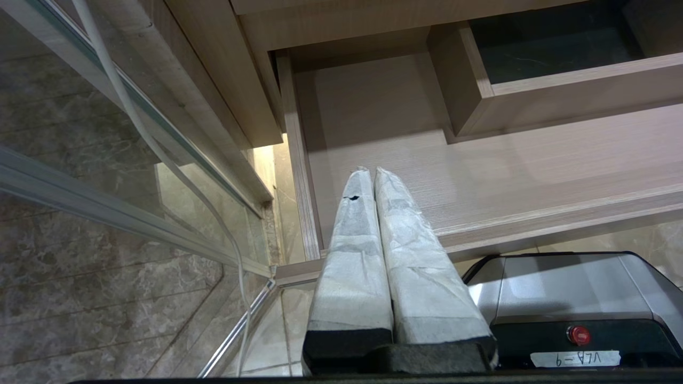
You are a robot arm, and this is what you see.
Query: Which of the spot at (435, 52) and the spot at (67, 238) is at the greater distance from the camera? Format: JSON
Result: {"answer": "spot at (67, 238)"}
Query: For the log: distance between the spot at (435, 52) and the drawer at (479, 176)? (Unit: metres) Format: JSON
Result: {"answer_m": 0.208}
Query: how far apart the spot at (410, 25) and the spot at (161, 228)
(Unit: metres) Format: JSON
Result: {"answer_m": 0.335}
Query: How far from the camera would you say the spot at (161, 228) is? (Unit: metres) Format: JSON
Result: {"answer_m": 0.257}
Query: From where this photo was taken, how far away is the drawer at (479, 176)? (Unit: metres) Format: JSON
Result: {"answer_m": 0.521}
